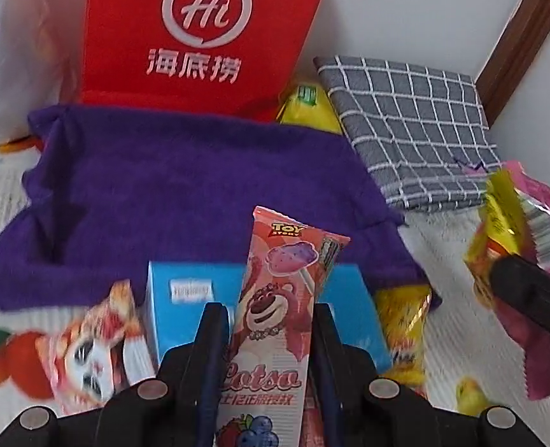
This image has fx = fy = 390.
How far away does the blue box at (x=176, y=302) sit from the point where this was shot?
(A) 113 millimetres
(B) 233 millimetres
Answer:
B
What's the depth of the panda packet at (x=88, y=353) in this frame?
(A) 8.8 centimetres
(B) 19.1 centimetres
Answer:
B
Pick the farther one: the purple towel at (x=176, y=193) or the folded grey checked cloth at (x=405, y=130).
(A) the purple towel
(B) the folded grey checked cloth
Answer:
B
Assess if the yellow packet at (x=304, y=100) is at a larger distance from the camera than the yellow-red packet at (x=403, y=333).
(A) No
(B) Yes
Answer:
B
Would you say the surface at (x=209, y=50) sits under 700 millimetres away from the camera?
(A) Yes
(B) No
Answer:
A
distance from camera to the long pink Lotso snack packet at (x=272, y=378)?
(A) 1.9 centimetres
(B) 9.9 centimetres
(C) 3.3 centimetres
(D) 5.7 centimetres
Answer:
B
